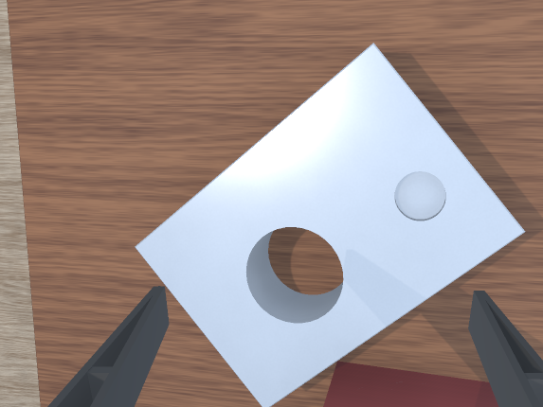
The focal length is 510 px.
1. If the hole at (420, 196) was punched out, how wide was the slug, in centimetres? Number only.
2
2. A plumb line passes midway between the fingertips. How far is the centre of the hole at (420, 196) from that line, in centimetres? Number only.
3
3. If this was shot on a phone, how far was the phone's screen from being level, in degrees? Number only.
19
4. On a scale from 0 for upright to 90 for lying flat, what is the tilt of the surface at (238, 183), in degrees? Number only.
90
